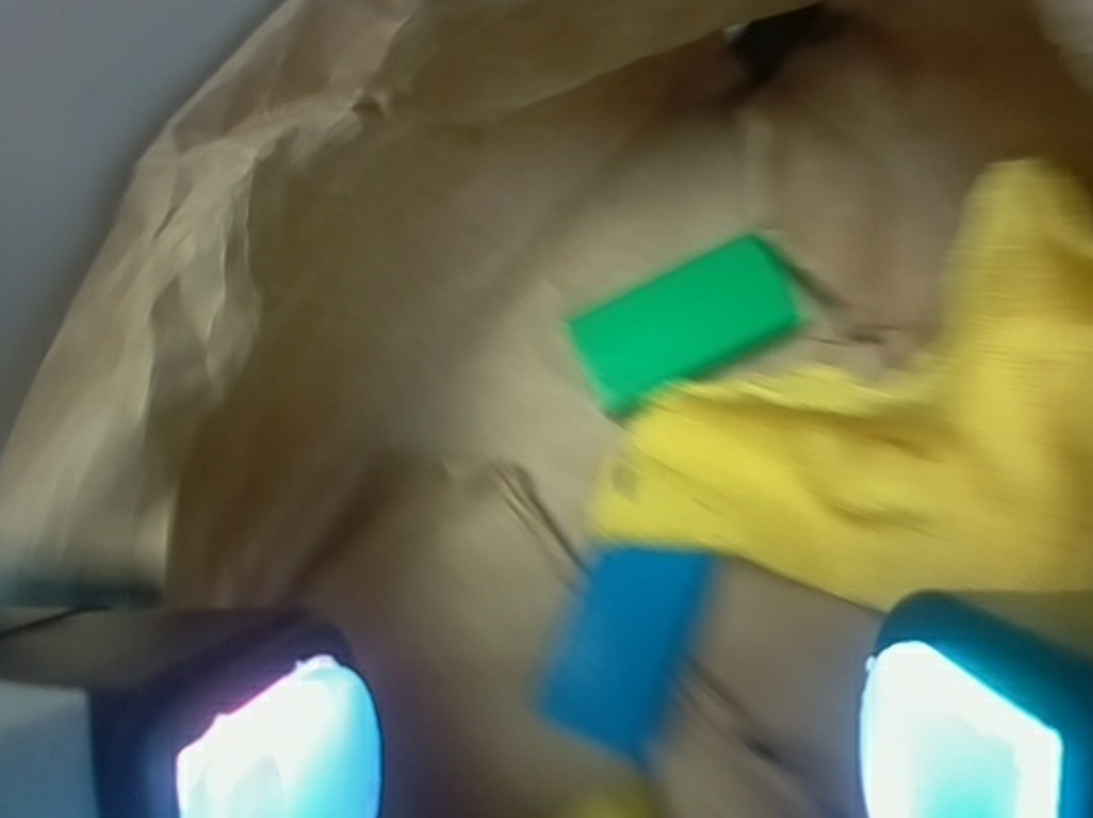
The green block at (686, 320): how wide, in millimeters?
31mm

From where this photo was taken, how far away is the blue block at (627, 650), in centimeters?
15.9cm

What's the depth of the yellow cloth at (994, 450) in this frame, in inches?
6.7in

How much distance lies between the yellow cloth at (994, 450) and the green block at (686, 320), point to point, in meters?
0.086m

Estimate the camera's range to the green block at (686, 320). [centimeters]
18.1cm

